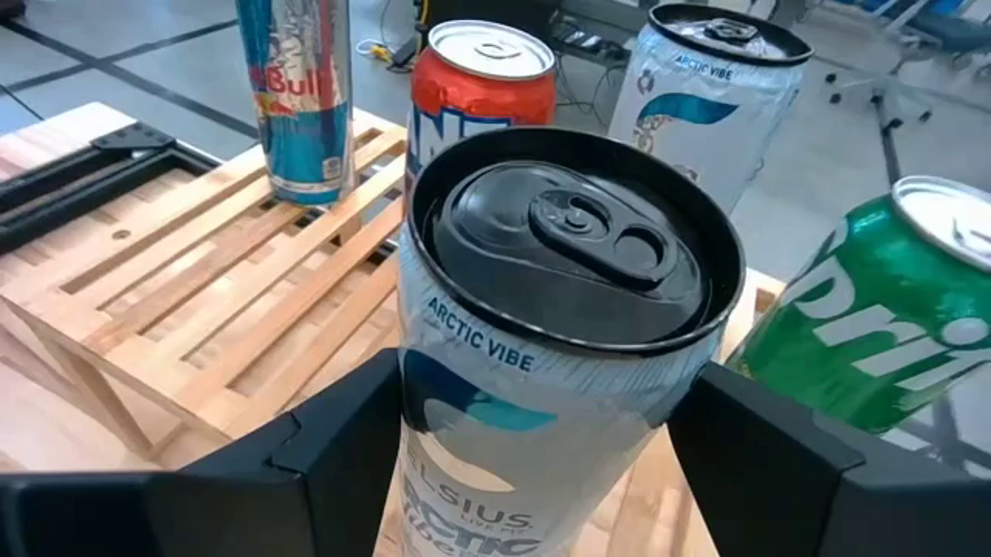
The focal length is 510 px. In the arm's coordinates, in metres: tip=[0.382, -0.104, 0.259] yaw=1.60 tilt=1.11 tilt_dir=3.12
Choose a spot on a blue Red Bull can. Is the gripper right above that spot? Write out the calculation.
Blue Red Bull can: at (294, 30)
Going straight down, the gripper lands at: (541, 369)
Error right in the image ~ -0.102 m
Error up in the image ~ 0.184 m
Image right, in the arm's axes = (cos(yaw), sin(yaw)) = (cos(1.60), sin(1.60)) = (-0.029, 1.000)
Image up, in the arm's axes = (-sin(yaw), cos(yaw)) = (-1.000, -0.029)
Move = error right * image right + error up * image up = -0.102 * (-0.029, 1.000) + 0.184 * (-1.000, -0.029) = (-0.181, -0.107) m
Target = tip + move = (0.382, -0.104) + (-0.181, -0.107) = (0.201, -0.211) m
Length of the move = sqrt((-0.181)**2 + (-0.107)**2) = 0.210 m
Lined up (within 0.02 m)? 0.210 >= 0.02, so no
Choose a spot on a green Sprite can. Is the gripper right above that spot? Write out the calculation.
Green Sprite can: at (869, 338)
Going straight down, the gripper lands at: (541, 369)
Error right in the image ~ 0.124 m
Error up in the image ~ 0.043 m
Image right, in the arm's axes = (cos(yaw), sin(yaw)) = (cos(1.60), sin(1.60)) = (-0.029, 1.000)
Image up, in the arm's axes = (-sin(yaw), cos(yaw)) = (-1.000, -0.029)
Move = error right * image right + error up * image up = 0.124 * (-0.029, 1.000) + 0.043 * (-1.000, -0.029) = (-0.047, 0.123) m
Target = tip + move = (0.382, -0.104) + (-0.047, 0.123) = (0.335, 0.019) m
Length of the move = sqrt((-0.047)**2 + 0.123**2) = 0.132 m
Lined up (within 0.02 m)? 0.132 >= 0.02, so no
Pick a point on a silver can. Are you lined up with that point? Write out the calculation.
Silver can: at (714, 71)
Going straight down, the gripper lands at: (541, 369)
Error right in the image ~ 0.053 m
Error up in the image ~ 0.088 m
Image right, in the arm's axes = (cos(yaw), sin(yaw)) = (cos(1.60), sin(1.60)) = (-0.029, 1.000)
Image up, in the arm's axes = (-sin(yaw), cos(yaw)) = (-1.000, -0.029)
Move = error right * image right + error up * image up = 0.053 * (-0.029, 1.000) + 0.088 * (-1.000, -0.029) = (-0.090, 0.050) m
Target = tip + move = (0.382, -0.104) + (-0.090, 0.050) = (0.292, -0.054) m
Length of the move = sqrt((-0.090)**2 + 0.050**2) = 0.103 m
Lined up (within 0.02 m)? 0.103 >= 0.02, so no
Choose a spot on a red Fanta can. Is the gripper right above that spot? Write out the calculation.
Red Fanta can: at (483, 76)
Going straight down, the gripper lands at: (541, 369)
Error right in the image ~ -0.014 m
Error up in the image ~ 0.127 m
Image right, in the arm's axes = (cos(yaw), sin(yaw)) = (cos(1.60), sin(1.60)) = (-0.029, 1.000)
Image up, in the arm's axes = (-sin(yaw), cos(yaw)) = (-1.000, -0.029)
Move = error right * image right + error up * image up = -0.014 * (-0.029, 1.000) + 0.127 * (-1.000, -0.029) = (-0.127, -0.018) m
Target = tip + move = (0.382, -0.104) + (-0.127, -0.018) = (0.255, -0.122) m
Length of the move = sqrt((-0.127)**2 + (-0.018)**2) = 0.128 m
Lined up (within 0.02 m)? 0.128 >= 0.02, so no
